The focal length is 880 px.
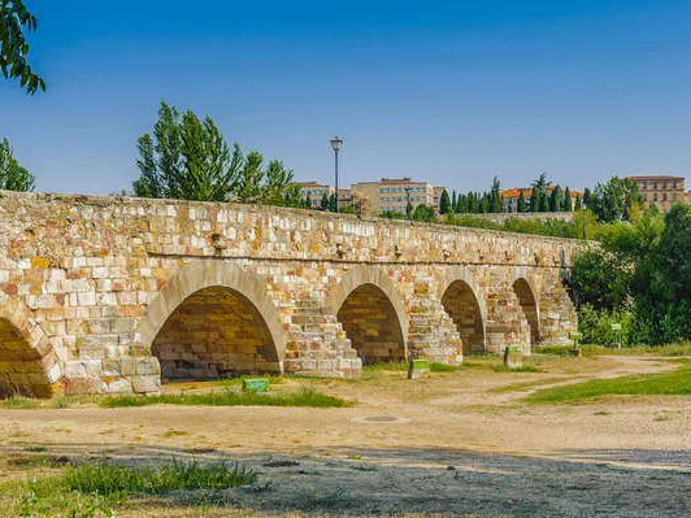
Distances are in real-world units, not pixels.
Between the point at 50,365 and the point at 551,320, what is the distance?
23.2 m

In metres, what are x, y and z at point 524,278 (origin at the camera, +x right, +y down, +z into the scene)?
(6.41, 0.70, 31.50)

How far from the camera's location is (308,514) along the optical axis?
587cm

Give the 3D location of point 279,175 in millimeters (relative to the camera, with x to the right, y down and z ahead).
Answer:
(-3562, -4516, 47746)

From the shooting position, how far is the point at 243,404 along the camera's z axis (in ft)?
42.3

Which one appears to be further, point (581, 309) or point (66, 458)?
point (581, 309)

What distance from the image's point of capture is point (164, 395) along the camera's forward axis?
1332 centimetres

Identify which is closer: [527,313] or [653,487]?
[653,487]

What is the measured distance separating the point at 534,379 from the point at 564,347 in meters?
11.1

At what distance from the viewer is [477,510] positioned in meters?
6.04

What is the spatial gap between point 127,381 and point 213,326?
173 inches

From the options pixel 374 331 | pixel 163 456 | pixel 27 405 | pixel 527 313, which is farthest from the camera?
pixel 527 313

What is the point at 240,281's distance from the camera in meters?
16.2

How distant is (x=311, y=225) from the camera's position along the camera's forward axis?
18.5m

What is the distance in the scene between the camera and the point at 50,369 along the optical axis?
12602 mm

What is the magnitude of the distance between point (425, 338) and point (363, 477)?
49.8ft

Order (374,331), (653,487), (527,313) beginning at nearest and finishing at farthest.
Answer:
(653,487) → (374,331) → (527,313)

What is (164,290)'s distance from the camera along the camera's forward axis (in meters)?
14.5

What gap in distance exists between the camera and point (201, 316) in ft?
56.5

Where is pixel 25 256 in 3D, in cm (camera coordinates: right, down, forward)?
(-453, -4, 1247)

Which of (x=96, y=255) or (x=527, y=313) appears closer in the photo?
(x=96, y=255)

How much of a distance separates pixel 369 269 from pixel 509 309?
851cm

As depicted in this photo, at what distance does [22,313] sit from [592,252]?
94.5 ft
